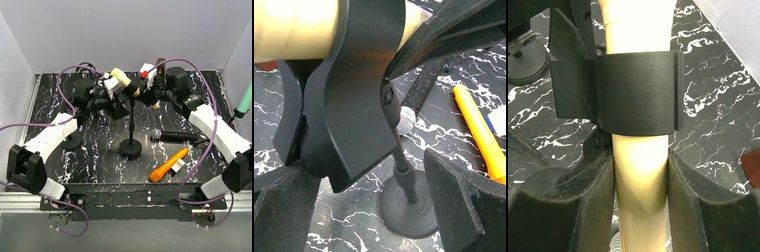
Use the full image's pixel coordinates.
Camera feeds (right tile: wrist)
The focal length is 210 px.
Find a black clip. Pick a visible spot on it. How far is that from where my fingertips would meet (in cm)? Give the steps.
Where the fingertips would meet: pixel (641, 153), depth ≈ 14.9 cm
Black clip: pixel (635, 94), depth ≈ 9.9 cm
Forward = object depth - fingertip depth = 9.9 - 14.9 = -5.0 cm
Right of the fingertips ≈ -0.2 cm
Down from the fingertips ≈ -3.4 cm
Distance = sqrt(forward^2 + right^2 + down^2) = sqrt((-5.0)^2 + (-0.2)^2 + (-3.4)^2) = 6.0 cm
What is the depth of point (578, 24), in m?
0.15
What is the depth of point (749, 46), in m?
0.51
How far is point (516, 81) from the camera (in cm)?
43.0
